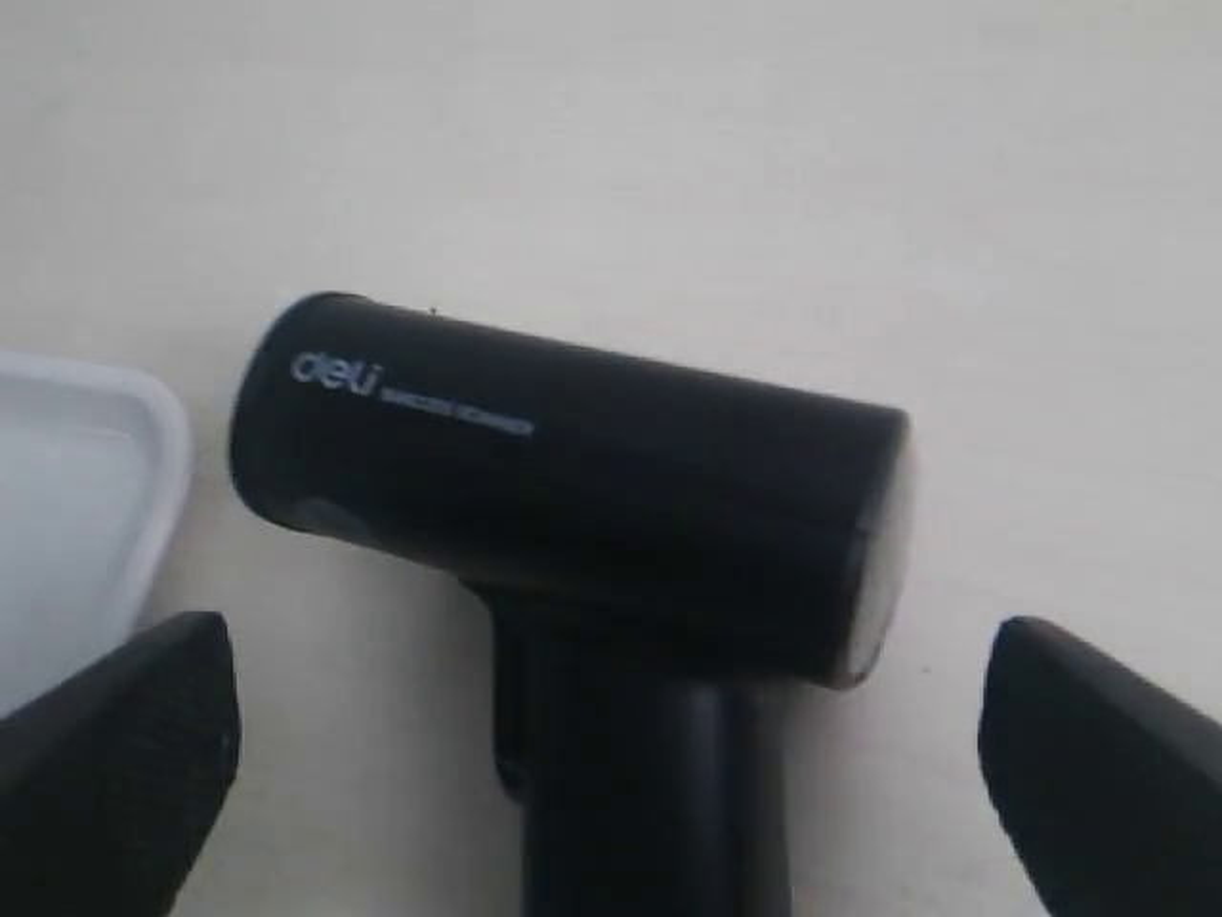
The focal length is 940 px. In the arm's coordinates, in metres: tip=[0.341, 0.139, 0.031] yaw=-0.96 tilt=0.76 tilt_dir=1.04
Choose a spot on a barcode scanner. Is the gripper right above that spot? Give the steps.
Barcode scanner: pixel (573, 478)
Spot straight below the gripper: (643, 678)
Gap right in the image ≈ -0.006 m
Gap up in the image ≈ 0.028 m
Image right, in the arm's axes = (cos(yaw), sin(yaw)) = (cos(-0.96), sin(-0.96)) = (0.574, -0.819)
Image up, in the arm's axes = (-sin(yaw), cos(yaw)) = (0.819, 0.574)
Move = gap right × image right + gap up × image up = -0.006 × (0.574, -0.819) + 0.028 × (0.819, 0.574) = (0.019, 0.021) m
Goal = tip + move = (0.341, 0.139) + (0.019, 0.021) = (0.360, 0.160) m
Distance to move = √(0.019² + 0.021²) = 0.028 m
Lined up (within 0.02 m)? 0.028 ≥ 0.02, so no
